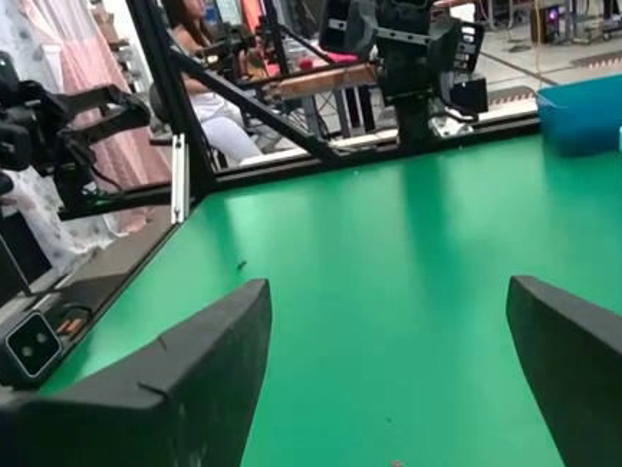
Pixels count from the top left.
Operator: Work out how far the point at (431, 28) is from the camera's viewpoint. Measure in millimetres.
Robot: 525
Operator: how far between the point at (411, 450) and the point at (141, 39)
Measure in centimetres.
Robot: 70.2
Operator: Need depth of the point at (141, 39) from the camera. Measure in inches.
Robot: 28.6
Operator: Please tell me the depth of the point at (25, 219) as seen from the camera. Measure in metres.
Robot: 3.438
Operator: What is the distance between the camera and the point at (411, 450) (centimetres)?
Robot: 26.3
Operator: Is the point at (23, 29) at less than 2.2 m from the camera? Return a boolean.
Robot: false
